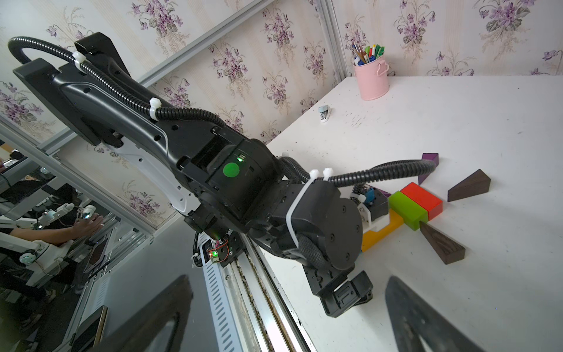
Q1. Where does the red block at <413, 191> sit laterally compared with the fingertips in centimeters? Reply in plain English.
A1. 23.2 centimeters right, more or less.

Q2. Quick one: lateral offset from the jaws to the yellow block at <396, 219> in centimeters? Reply in plain English.
A2. 19.9 centimeters right, roughly.

Q3. how much left or right till im lined up with the green block at <411, 211>
In centimeters, please. Reply in plain English.
A3. That's 21.5 centimeters right.

Q4. Along the line the hand is pointing, how far ahead of the fingertips does the yellow block at <396, 219> lie in centimeters? Reply in plain English.
A4. Something like 22.3 centimeters.

Q5. Depth reading at the green block at <411, 211> in centimeters? Reply in plain English.
A5. The green block at <411, 211> sits about 33.5 centimeters away.

Q6. How far must the jaws travel forward to reach the level of the red block at <413, 191> in centimeters? Reply in plain English.
A6. Roughly 24.7 centimeters.

